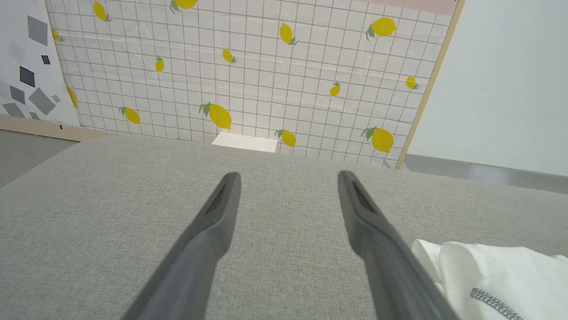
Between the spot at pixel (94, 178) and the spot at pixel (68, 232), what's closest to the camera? The spot at pixel (68, 232) is closest.
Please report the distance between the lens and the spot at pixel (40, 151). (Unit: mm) About 963 mm from the camera.
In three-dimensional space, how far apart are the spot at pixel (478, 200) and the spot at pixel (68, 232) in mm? approx 520 mm
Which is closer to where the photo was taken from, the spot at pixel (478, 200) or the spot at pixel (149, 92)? Closer: the spot at pixel (478, 200)
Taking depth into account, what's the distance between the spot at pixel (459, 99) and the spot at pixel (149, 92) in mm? ~1177 mm
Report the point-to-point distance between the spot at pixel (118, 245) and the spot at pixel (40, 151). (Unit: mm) They're about 1093 mm apart.
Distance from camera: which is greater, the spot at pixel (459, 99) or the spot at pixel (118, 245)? The spot at pixel (459, 99) is deeper.
